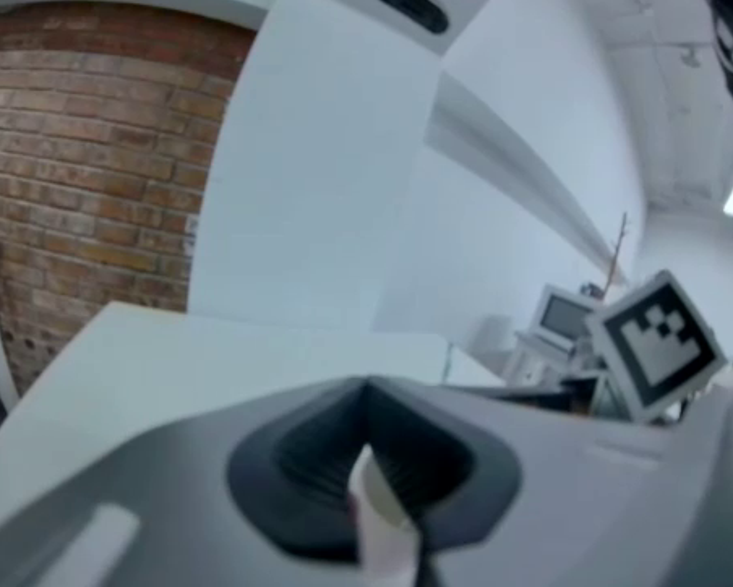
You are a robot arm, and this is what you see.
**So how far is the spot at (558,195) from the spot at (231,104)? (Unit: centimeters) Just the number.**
145.3

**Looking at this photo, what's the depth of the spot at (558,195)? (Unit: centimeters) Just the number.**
102.2

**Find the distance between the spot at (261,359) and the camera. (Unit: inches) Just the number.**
15.5

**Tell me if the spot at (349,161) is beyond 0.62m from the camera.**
nope

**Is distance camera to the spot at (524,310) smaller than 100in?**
yep

